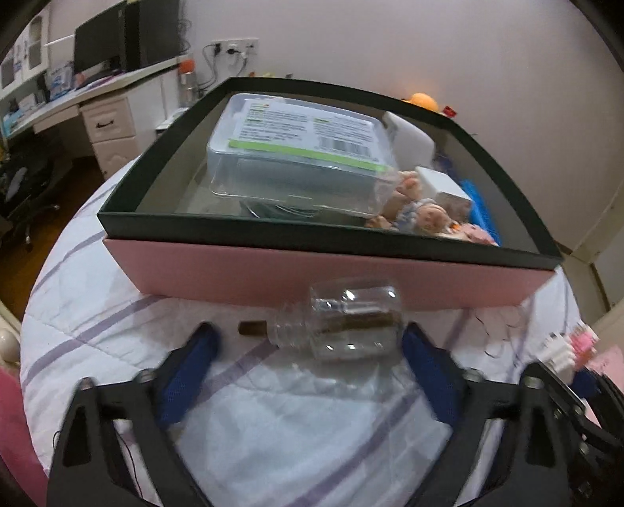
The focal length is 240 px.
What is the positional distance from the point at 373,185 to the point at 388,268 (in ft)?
0.13

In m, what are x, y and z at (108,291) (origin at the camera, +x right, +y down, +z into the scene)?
(-0.119, 0.022, 0.105)

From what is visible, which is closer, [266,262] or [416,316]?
[266,262]

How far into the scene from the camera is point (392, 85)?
0.97 meters

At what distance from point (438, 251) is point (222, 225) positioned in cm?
8.2

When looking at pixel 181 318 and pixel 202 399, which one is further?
pixel 181 318

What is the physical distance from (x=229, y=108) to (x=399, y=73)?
1.25m

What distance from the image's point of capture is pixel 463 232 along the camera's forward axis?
14.2cm

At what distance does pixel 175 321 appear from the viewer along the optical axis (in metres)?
0.11

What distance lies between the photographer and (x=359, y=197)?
111 millimetres

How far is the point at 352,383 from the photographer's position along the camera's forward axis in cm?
10.2

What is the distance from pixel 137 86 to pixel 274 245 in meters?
1.07

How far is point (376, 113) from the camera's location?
0.25 meters

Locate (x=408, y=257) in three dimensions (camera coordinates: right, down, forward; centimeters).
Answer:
(3.8, 0.1, 9.0)

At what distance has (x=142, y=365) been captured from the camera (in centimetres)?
8.8

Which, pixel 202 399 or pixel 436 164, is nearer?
pixel 202 399

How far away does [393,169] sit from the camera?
0.11 metres

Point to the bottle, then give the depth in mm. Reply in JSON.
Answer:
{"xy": [345, 325], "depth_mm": 99}
